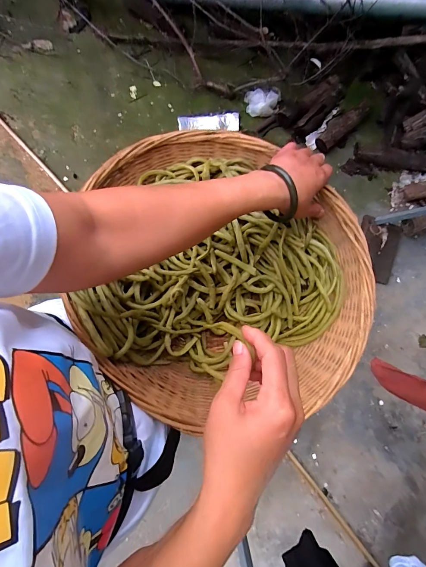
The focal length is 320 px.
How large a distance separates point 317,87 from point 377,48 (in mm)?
338

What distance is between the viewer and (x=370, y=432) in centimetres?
132.5

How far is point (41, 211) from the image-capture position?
9.01 inches

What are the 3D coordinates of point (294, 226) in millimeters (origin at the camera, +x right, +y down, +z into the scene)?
(128, -90, 496)

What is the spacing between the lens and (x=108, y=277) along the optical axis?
11.93 inches

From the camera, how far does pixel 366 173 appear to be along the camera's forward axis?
5.141 ft

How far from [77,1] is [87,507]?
2.427m

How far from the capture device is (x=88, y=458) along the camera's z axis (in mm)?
237

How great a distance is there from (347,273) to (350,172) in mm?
1306

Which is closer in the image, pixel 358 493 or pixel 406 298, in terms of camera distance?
pixel 358 493

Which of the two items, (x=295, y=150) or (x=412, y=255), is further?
(x=412, y=255)

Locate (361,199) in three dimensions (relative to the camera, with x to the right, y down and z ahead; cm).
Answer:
(72.0, -40.5, 153.6)

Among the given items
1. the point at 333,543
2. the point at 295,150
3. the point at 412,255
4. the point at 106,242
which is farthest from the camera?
the point at 412,255

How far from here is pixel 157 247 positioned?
0.306 m

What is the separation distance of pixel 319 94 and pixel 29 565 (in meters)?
2.018

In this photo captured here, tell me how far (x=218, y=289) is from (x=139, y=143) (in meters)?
0.245

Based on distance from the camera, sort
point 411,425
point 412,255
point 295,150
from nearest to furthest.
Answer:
point 295,150 → point 411,425 → point 412,255

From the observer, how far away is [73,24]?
1719mm

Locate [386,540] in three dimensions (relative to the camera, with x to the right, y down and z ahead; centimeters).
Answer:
(68.9, 102.5, 124.9)

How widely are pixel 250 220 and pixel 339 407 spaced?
4.054ft

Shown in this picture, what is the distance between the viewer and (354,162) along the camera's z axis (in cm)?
158.2

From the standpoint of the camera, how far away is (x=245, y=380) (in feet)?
0.855
